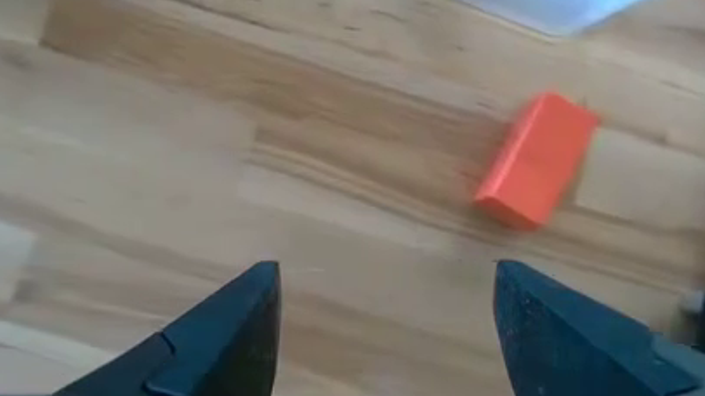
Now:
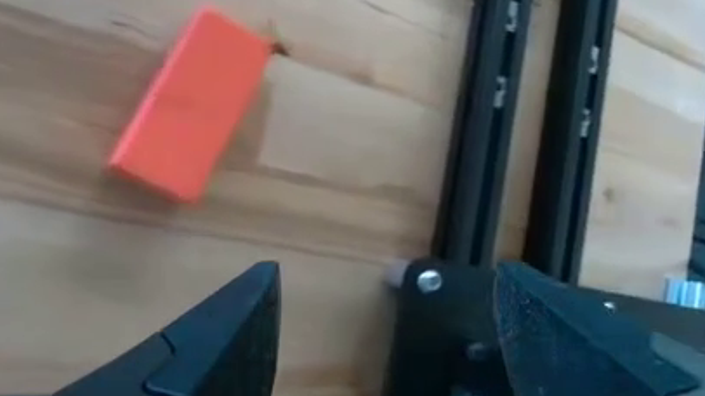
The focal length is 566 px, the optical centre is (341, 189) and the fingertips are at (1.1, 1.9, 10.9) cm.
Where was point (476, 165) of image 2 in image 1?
out of view
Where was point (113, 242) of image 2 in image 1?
[475, 255]
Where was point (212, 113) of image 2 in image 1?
[553, 164]
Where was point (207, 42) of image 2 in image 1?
[551, 114]
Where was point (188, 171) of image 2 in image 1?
[537, 205]
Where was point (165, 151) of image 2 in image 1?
[524, 190]
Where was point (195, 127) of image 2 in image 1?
[541, 174]
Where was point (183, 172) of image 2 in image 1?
[534, 206]
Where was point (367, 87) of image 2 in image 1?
[665, 147]
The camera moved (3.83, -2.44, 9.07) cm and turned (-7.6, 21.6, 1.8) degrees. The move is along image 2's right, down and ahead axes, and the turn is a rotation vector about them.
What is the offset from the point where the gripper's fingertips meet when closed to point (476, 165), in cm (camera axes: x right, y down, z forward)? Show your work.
In image 1: out of view, so can't triangulate
Estimated depth: about 25.5 cm
Right of the camera = (x - centre x) * depth / focal length = (476 - 341) * 25.5 / 566 = 6.1 cm
Down from the camera = (y - centre y) * depth / focal length = (165 - 189) * 25.5 / 566 = -1.1 cm
From the fingertips = (right, down, depth) - fingertips = (6.1, -1.1, 25.5) - (1.1, 1.9, 10.9) = (5.0, -3.0, 14.6) cm
Between the fingers? no
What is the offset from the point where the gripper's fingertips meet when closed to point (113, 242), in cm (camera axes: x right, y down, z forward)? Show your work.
In image 1: (475, 255)
Lens distortion: small
Corrected for the turn = (475, 255) rotated by (7.6, -21.6, -1.8) degrees = (259, 177)
Shift in x = 259 - 113 = 146 px
Pixels from centre = 259 - 341 = -82 px
Depth = (focal length * move right - pixels from centre * move ahead) / shift = (566 * 3.83 - (-82) * 9.07) / 146 = (2167.78 - (-743.74)) / 146 = 2911.52 / 146 = 19.9 cm
Right of the camera = (x - centre x) * depth / focal length = (113 - 341) * 19.9 / 566 = -8.0 cm
Down from the camera = (y - centre y) * depth / focal length = (242 - 189) * 19.9 / 566 = 1.9 cm
From the fingertips = (right, down, depth) - fingertips = (-8.0, 1.9, 19.9) - (1.1, 1.9, 10.9) = (-9.1, 0.0, 9.0) cm
Between the fingers? no
